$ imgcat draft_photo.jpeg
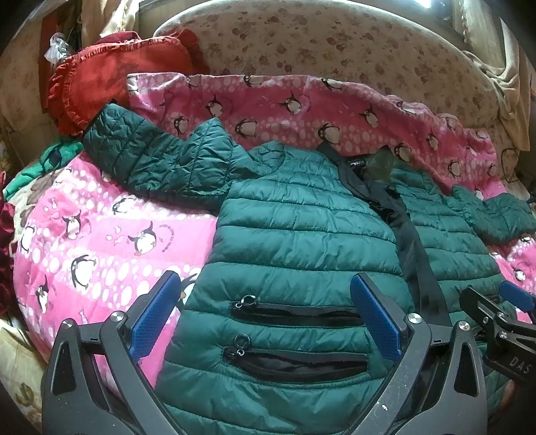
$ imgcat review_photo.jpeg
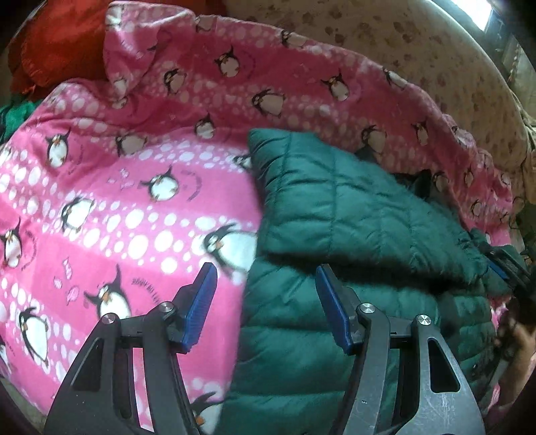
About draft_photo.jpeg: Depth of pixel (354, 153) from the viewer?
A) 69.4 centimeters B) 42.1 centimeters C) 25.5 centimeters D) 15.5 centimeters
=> B)
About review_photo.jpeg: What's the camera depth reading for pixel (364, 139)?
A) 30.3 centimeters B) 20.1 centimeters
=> A)
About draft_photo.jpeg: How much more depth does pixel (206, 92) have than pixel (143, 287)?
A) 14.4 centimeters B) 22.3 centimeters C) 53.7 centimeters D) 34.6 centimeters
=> B)
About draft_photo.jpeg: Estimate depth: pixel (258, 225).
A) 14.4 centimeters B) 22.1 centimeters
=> B)
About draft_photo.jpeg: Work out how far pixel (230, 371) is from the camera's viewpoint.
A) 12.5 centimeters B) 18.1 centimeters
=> A)
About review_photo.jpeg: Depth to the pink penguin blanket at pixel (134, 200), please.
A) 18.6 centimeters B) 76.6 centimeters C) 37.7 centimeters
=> A)
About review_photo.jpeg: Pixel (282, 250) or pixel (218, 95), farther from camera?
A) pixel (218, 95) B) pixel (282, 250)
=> A)
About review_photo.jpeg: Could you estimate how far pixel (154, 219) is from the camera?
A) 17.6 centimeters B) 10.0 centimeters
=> A)
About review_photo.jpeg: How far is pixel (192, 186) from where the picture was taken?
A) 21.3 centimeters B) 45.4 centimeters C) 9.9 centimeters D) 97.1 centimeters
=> A)
